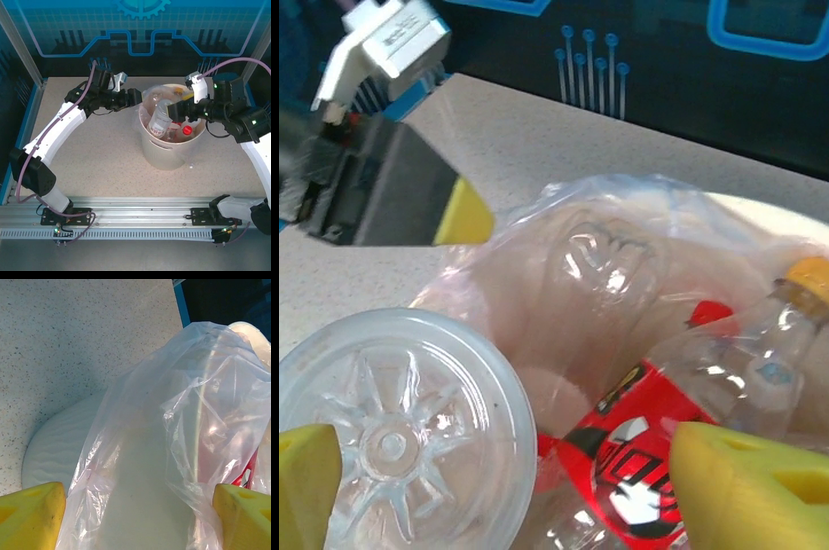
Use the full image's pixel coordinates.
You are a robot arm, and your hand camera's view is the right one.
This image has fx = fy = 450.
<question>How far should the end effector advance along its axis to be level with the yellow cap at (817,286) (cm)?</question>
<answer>11.9</answer>
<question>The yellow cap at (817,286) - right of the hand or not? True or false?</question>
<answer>true</answer>
